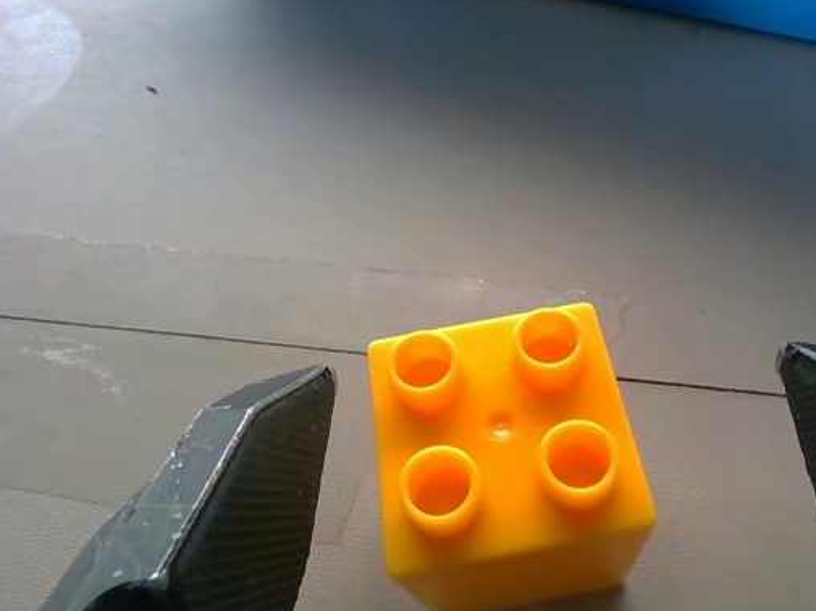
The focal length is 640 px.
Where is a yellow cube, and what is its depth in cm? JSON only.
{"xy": [506, 453], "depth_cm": 8.8}
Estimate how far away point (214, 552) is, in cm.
6.2
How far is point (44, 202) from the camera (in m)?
0.171
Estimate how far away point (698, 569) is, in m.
0.109
